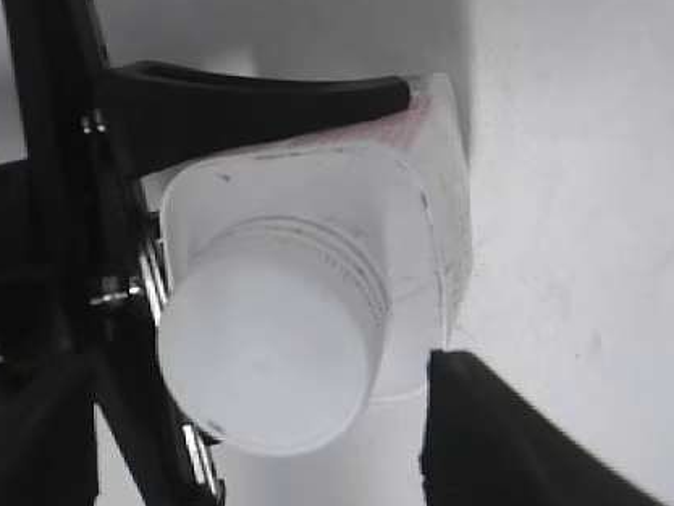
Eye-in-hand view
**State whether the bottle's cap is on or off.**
On

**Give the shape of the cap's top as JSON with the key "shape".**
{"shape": "round"}

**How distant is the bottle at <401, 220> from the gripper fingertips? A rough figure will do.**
58 millimetres.

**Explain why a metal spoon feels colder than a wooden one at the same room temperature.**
Metal conducts heat away from your skin faster than wood does.

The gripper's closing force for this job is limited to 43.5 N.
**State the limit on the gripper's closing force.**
The gripper's closing force is limited to 43.5 N.

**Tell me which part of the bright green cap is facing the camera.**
The cap is white, not bright green, and its flat top is facing the camera.

